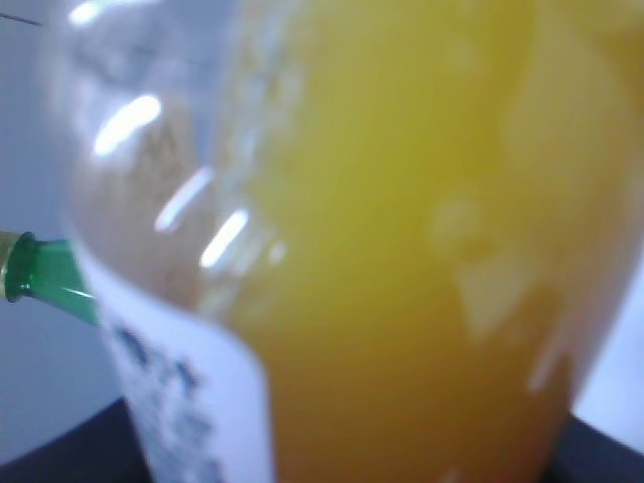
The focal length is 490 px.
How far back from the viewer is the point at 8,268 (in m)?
0.211

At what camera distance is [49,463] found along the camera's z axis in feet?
0.210

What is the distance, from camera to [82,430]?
74mm

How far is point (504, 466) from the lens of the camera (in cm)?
7.6

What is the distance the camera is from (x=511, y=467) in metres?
0.073

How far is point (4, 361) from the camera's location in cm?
27.0

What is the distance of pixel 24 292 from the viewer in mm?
219

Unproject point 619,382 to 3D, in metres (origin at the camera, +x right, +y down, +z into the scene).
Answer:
(0.082, 0.043, 0.139)

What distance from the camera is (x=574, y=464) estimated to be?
0.212ft

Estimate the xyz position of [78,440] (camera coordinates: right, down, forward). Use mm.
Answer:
(-35, 30, 71)

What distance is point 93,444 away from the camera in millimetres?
69
